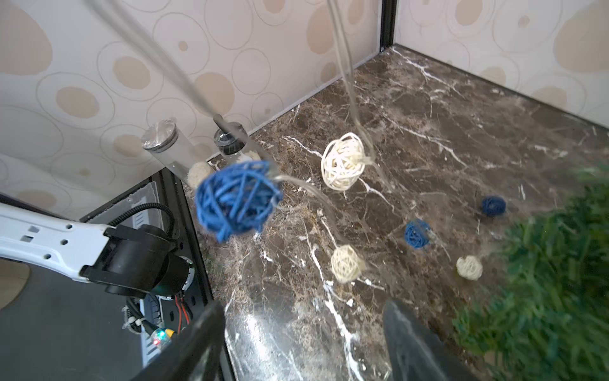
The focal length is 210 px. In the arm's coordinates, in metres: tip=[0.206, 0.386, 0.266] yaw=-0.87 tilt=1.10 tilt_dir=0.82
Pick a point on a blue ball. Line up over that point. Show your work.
Blue ball: pixel (493, 204)
Going straight down, the gripper lands at: (345, 341)
Error right in the image ≈ 0.251 m
Error up in the image ≈ 0.167 m
Image right, in the arm's axes = (cos(yaw), sin(yaw)) = (cos(-0.87), sin(-0.87)) = (0.645, -0.764)
Image up, in the arm's axes = (-sin(yaw), cos(yaw)) = (0.764, 0.645)
Move = error right × image right + error up × image up = 0.251 × (0.645, -0.764) + 0.167 × (0.764, 0.645) = (0.289, -0.084) m
Goal = tip + move = (0.206, 0.386) + (0.289, -0.084) = (0.495, 0.302) m
Length of the move = √(0.289² + (-0.084)²) = 0.301 m
Lined up before the move (within 0.02 m)? 0.301 ≥ 0.02, so no
